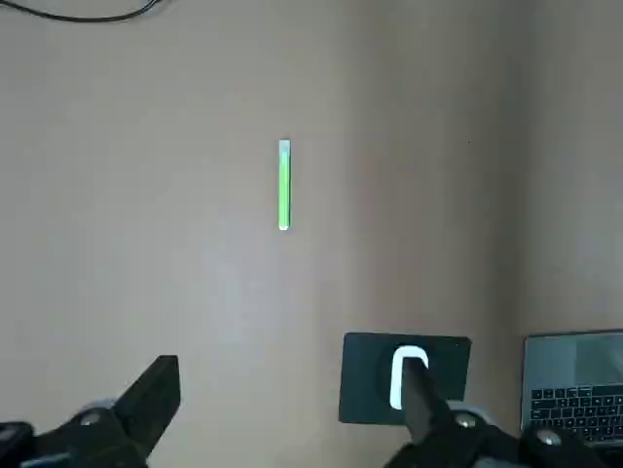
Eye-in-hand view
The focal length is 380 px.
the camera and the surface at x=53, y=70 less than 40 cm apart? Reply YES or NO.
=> NO
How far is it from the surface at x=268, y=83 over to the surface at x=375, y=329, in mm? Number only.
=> 411
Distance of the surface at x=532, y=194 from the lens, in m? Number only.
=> 0.57
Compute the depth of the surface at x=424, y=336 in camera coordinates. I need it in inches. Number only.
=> 24
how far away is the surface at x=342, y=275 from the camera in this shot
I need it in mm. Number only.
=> 594
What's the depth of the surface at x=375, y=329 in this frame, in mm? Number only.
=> 608
